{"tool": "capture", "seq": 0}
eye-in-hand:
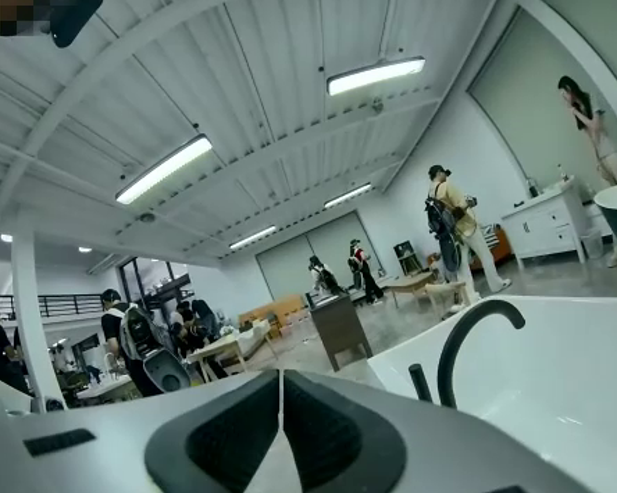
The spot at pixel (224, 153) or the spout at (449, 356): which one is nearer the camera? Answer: the spout at (449, 356)
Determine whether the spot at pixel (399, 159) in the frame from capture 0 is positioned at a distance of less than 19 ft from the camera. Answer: yes
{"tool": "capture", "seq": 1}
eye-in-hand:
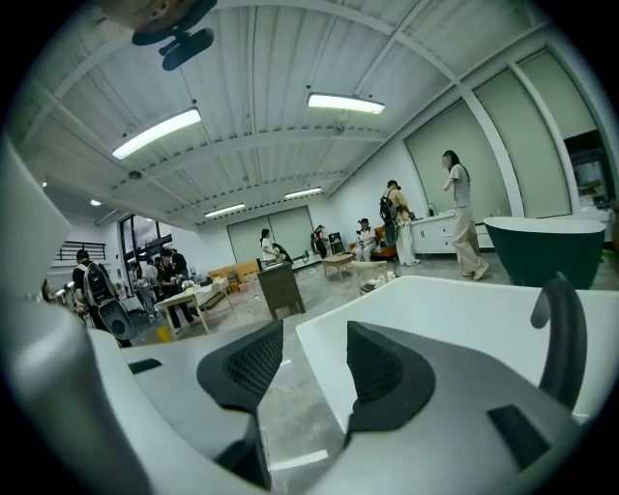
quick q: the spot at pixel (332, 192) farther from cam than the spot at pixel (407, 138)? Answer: yes
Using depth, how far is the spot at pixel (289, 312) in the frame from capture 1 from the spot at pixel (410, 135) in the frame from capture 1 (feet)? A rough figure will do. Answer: ~14 ft
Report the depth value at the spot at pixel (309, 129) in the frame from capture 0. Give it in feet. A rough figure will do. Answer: ~9 ft
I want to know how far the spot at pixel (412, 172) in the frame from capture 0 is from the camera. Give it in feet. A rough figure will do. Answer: ~15 ft
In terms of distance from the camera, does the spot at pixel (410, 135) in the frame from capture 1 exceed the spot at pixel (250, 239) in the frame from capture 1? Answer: no
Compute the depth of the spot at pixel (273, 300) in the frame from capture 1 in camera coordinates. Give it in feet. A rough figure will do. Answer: ~6 ft
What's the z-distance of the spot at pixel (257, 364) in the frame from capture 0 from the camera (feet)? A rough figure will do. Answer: ~11 ft
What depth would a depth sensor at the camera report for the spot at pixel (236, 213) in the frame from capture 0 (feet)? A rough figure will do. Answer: ~13 ft
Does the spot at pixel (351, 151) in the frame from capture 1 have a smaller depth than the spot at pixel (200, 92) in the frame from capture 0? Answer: no
